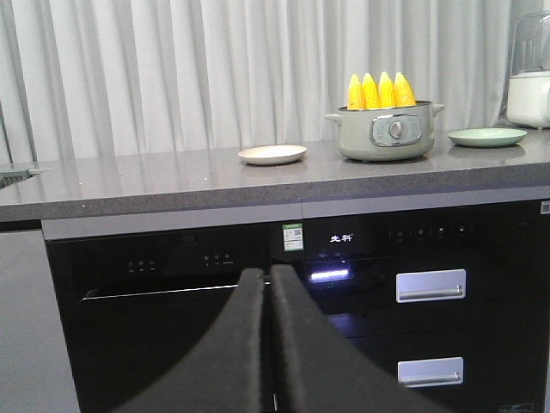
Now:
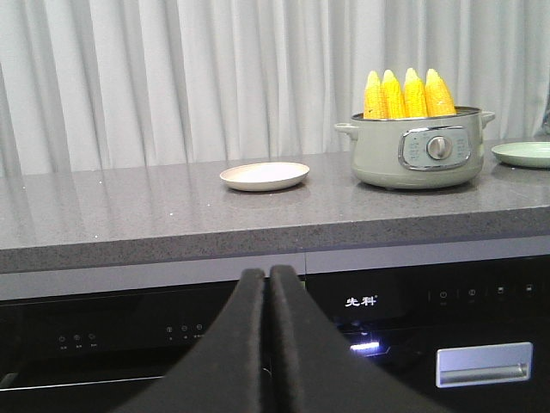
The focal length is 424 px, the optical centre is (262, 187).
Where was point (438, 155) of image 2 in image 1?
[397, 135]
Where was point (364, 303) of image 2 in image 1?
[344, 239]
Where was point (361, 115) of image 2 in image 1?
[346, 107]
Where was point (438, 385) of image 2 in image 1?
[398, 300]
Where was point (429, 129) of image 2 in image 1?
[391, 116]
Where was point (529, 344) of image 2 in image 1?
[464, 271]
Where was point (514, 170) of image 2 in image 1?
[462, 149]
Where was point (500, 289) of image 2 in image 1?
[441, 229]
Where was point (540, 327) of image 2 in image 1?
[471, 258]
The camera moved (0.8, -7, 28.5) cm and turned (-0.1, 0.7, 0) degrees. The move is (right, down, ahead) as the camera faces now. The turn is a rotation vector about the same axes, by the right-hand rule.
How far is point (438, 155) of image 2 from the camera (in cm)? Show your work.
Match in image 1: (397, 135)
Lens distortion: small
Corrected for the turn = (397, 135) rotated by (0.1, -0.7, 0) degrees = (391, 134)
Shift in x = 391 - 438 = -47 px
Pixels from centre = 391 - 262 = 129 px
Depth = (focal length · move right - pixels from centre · move ahead) / shift = (424 · 0.8 - 129 · 28.5) / (-47) = (339.2 - 3676.5) / (-47) = -3337.3 / (-47) = 71.0 cm
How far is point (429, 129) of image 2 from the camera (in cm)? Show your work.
Match in image 1: (391, 116)
Lens distortion: small
Corrected for the turn = (391, 116) rotated by (0.1, -0.7, 0) degrees = (385, 115)
Shift in x = 385 - 429 = -44 px
Pixels from centre = 385 - 262 = 123 px
Depth = (focal length · move right - pixels from centre · move ahead) / shift = (424 · 0.8 - 123 · 28.5) / (-44) = (339.2 - 3505.5) / (-44) = -3166.3 / (-44) = 72.0 cm
